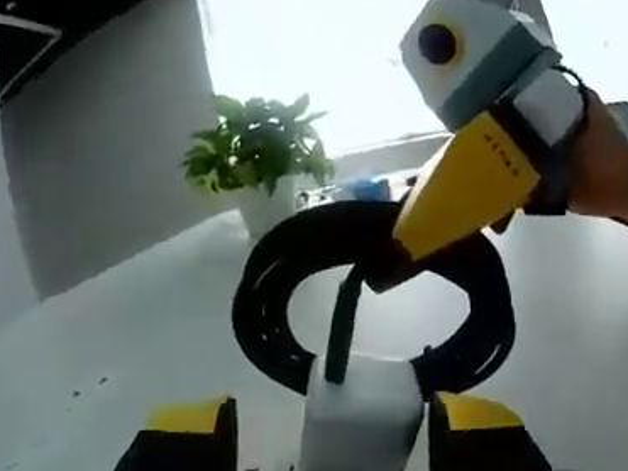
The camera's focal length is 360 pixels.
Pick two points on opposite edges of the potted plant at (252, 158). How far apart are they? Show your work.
Real span ≈ 30.9 cm
Opposite edges: (223, 193), (307, 97)
Span in the image = √((307 − 223)² + (193 − 97)²) = 128 px
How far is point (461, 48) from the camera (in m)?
0.155
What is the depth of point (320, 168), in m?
0.894
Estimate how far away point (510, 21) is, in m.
0.133
